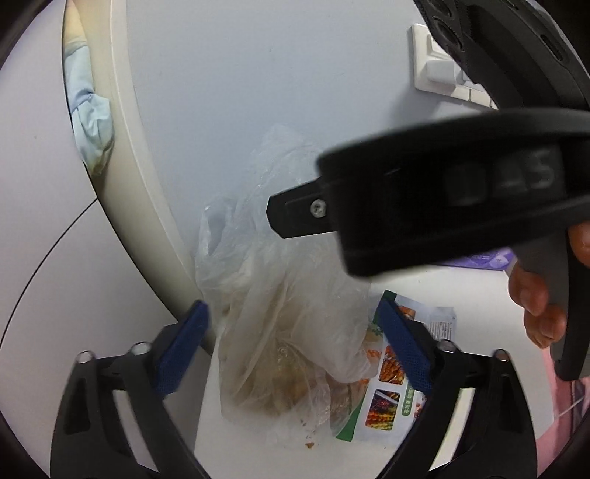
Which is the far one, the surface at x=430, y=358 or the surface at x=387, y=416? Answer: the surface at x=387, y=416
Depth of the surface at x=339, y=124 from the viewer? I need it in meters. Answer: 0.234 metres
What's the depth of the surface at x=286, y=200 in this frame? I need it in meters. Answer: 0.085 metres
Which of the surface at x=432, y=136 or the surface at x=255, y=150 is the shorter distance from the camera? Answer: the surface at x=432, y=136
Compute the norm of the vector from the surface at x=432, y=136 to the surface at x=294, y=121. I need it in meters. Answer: 0.229 metres
